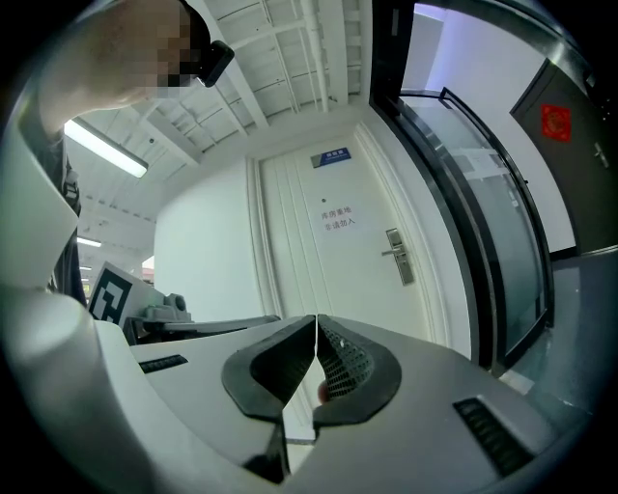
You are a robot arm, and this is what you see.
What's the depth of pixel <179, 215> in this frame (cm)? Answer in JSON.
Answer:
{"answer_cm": 114.6}
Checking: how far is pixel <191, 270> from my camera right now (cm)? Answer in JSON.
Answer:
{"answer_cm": 97.2}
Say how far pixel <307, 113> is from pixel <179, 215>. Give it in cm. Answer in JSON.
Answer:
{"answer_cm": 159.9}
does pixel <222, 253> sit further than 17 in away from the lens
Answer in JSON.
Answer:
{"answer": true}
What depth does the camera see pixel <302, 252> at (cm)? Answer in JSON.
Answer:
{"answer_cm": 86.4}
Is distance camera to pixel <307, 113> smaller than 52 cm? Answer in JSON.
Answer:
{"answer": false}
